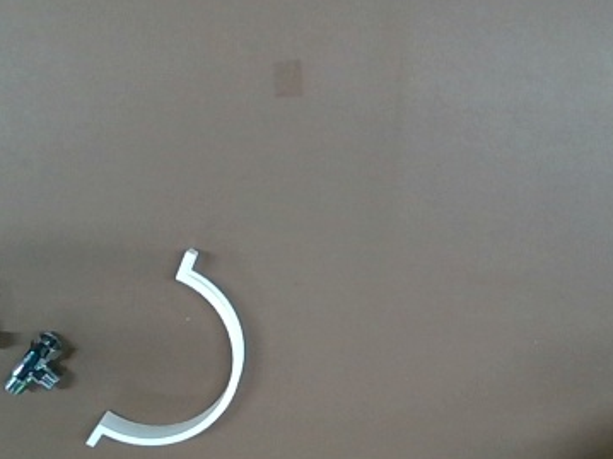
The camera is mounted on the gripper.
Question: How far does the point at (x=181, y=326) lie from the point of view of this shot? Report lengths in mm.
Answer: 577

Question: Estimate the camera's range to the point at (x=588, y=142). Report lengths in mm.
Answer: 559

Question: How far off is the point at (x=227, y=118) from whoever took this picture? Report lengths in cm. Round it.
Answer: 56

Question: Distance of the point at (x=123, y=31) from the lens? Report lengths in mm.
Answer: 546

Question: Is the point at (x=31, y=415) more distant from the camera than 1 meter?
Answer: Nope

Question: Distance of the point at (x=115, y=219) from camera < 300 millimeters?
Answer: Nope

